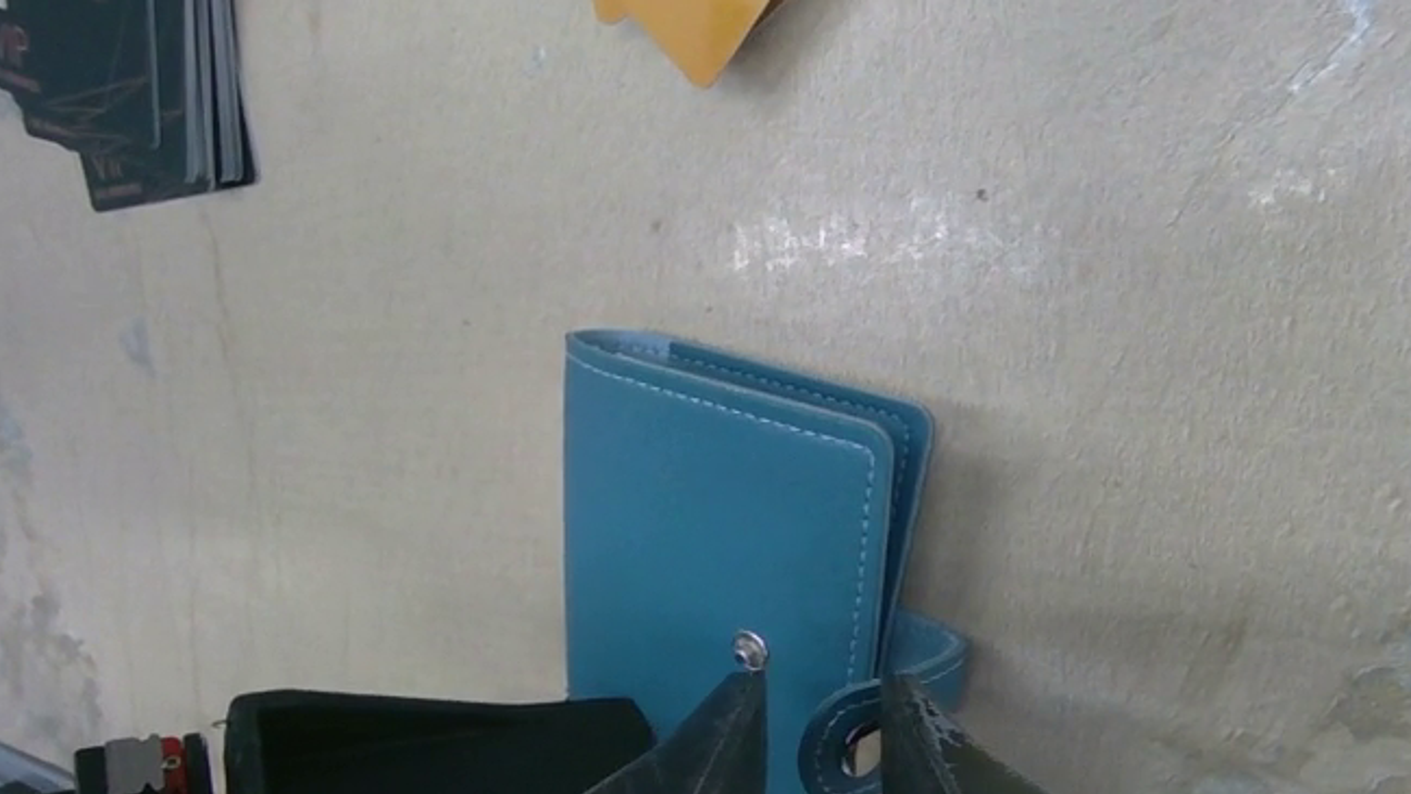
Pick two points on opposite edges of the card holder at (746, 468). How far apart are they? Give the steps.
Physical span ≈ 7.5 cm
Edges: (566, 621), (920, 616)
Span in pixels = √((920 − 566)² + (621 − 616)²) = 354 px
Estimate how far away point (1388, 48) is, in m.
0.126
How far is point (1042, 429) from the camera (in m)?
0.162
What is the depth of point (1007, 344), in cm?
16.1
